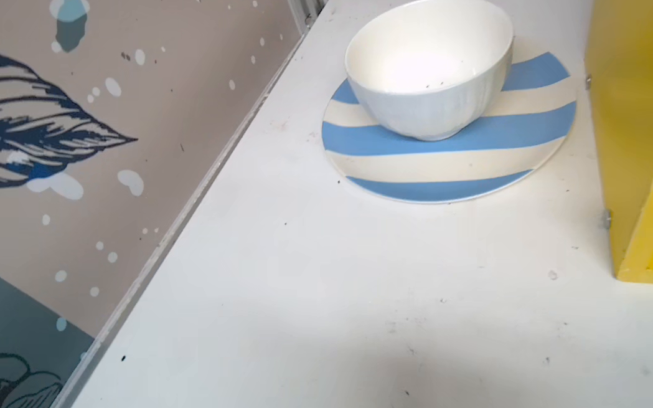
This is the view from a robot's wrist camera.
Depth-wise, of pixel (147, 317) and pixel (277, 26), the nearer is pixel (147, 317).
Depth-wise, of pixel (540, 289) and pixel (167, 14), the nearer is pixel (540, 289).
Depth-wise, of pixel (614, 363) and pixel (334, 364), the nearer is pixel (614, 363).
